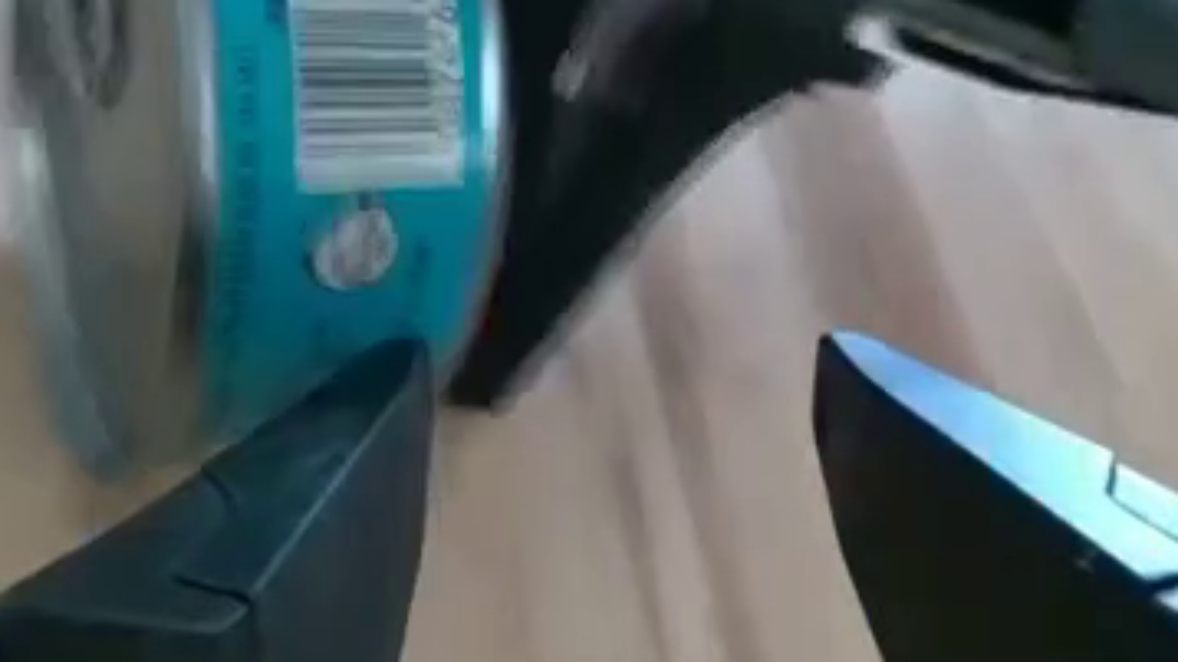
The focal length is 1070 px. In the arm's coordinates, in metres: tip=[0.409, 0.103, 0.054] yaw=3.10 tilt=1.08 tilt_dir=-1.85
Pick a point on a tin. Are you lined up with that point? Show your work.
Tin: at (238, 97)
Where the gripper would land if lowered vertically: (423, 576)
Gap right in the image ≈ -0.045 m
Gap up in the image ≈ 0.012 m
Image right, in the arm's axes = (cos(yaw), sin(yaw)) = (cos(3.10), sin(3.10)) = (-0.999, 0.042)
Image up, in the arm's axes = (-sin(yaw), cos(yaw)) = (-0.042, -0.999)
Move = gap right × image right + gap up × image up = -0.045 × (-0.999, 0.042) + 0.012 × (-0.042, -0.999) = (0.044, -0.014) m
Target = tip + move = (0.409, 0.103) + (0.044, -0.014) = (0.453, 0.089) m
Distance to move = √(0.044² + (-0.014)²) = 0.046 m
Lined up (within 0.02 m)? 0.046 ≥ 0.02, so no
